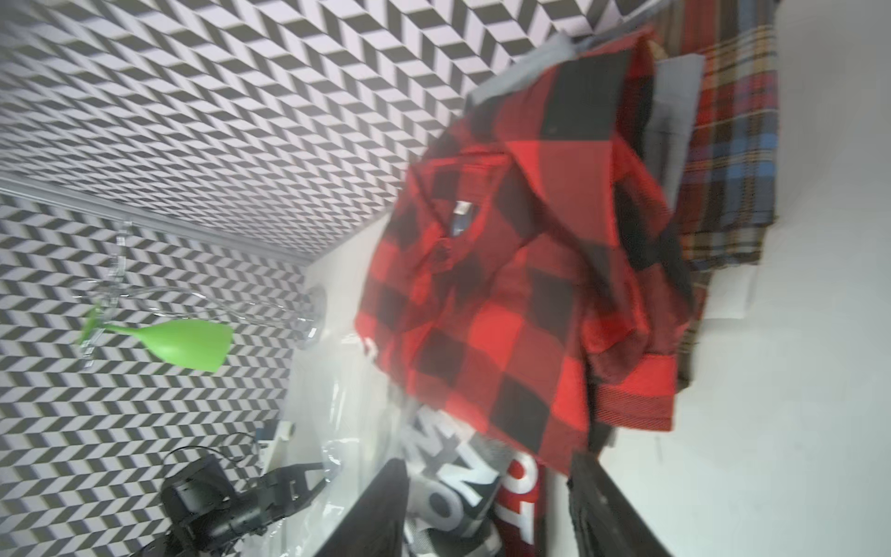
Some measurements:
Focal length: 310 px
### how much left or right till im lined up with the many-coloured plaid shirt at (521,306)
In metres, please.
Right: 0.034 m

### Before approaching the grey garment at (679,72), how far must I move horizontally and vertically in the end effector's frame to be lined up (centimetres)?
Right: 11.6 cm / up: 10.9 cm

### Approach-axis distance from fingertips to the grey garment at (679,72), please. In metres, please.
Approx. 0.141 m

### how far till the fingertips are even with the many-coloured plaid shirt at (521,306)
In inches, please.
Approx. 4.0 in

